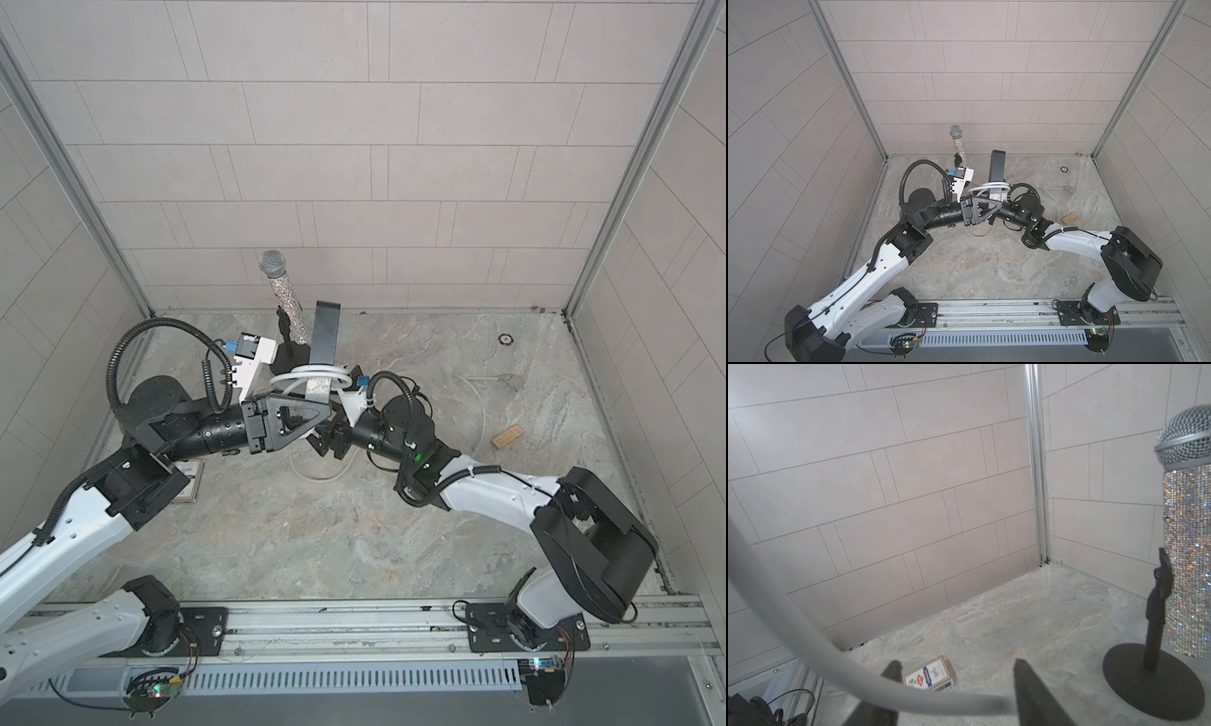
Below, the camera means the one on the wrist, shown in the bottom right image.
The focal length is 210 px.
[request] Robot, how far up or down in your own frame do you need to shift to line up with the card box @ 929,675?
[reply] Down by 30.5cm.
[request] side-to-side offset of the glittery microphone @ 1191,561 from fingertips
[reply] Right by 22.6cm.
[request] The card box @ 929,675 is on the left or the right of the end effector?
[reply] Left.
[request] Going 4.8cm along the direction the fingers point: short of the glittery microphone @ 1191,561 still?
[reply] Yes.
